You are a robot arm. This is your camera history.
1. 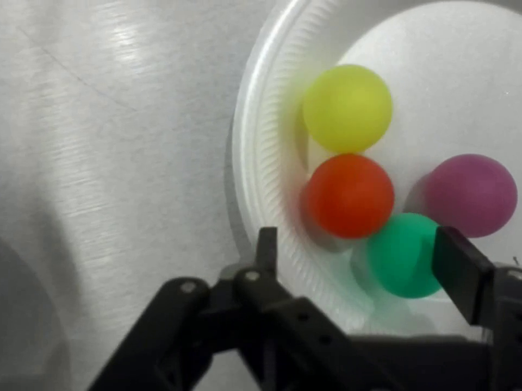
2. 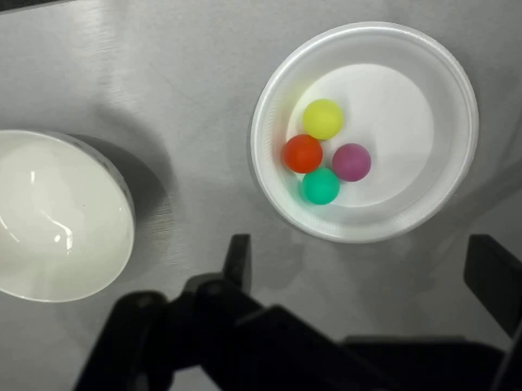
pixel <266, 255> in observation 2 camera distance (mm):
470
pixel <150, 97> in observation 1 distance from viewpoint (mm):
197
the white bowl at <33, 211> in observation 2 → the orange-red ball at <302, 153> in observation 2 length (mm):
295
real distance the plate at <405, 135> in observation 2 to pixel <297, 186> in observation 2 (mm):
124
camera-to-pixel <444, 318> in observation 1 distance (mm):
196
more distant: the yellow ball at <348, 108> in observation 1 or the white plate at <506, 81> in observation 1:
white plate
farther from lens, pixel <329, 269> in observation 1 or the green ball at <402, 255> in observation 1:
pixel <329, 269> in observation 1
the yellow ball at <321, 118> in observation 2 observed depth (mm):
381
